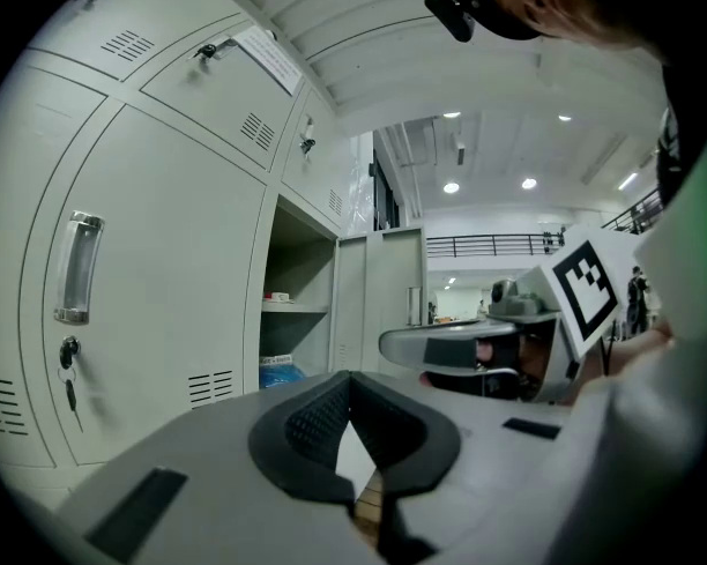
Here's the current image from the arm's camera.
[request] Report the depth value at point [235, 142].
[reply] Point [235, 142] lies at roughly 0.207 meters from the camera.
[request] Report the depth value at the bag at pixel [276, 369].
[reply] The bag at pixel [276, 369] lies at roughly 0.468 meters from the camera.
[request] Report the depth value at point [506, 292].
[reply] Point [506, 292] lies at roughly 0.131 meters from the camera.
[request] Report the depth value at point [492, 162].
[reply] Point [492, 162] lies at roughly 3.576 meters from the camera.
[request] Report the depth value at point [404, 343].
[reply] Point [404, 343] lies at roughly 0.131 meters from the camera.
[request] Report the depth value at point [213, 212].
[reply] Point [213, 212] lies at roughly 0.194 meters from the camera.
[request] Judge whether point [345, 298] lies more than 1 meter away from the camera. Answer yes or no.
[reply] no
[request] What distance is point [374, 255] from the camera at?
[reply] From where the picture was taken, point [374, 255] is about 0.456 meters away.
